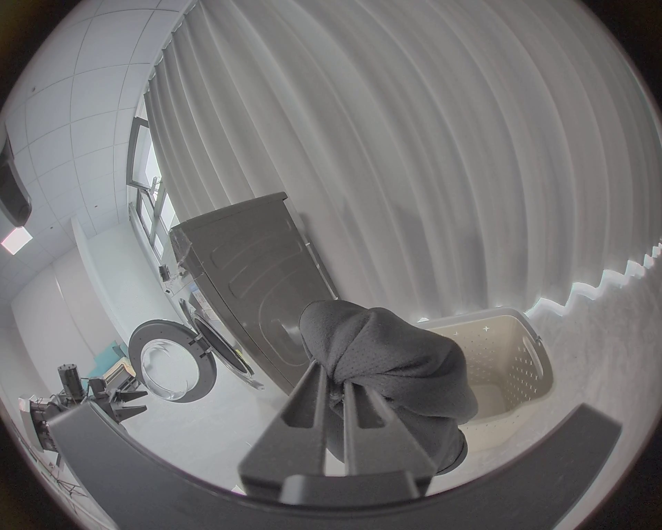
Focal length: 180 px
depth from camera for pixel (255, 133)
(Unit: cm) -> 68.2
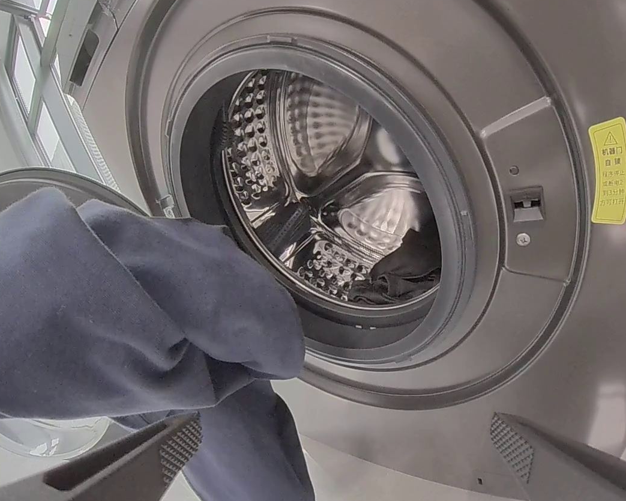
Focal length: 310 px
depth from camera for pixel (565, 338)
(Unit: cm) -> 16.7
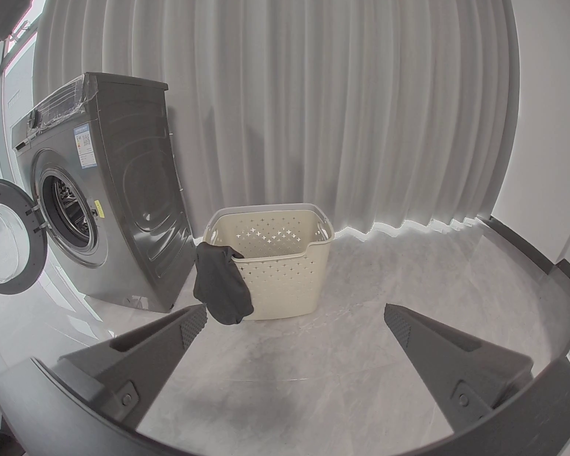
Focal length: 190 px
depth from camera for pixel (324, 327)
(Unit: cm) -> 65.1
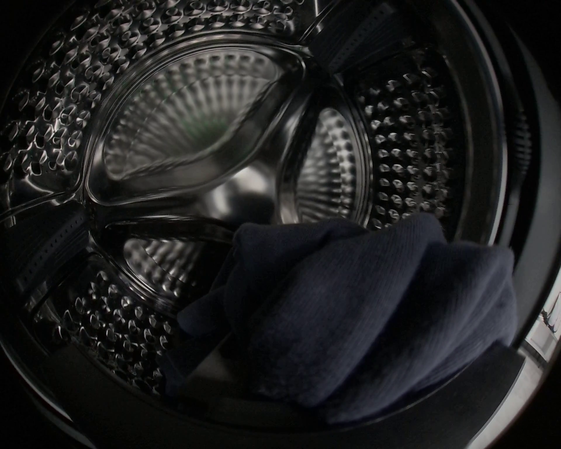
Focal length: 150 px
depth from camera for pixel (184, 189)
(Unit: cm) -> 17.1
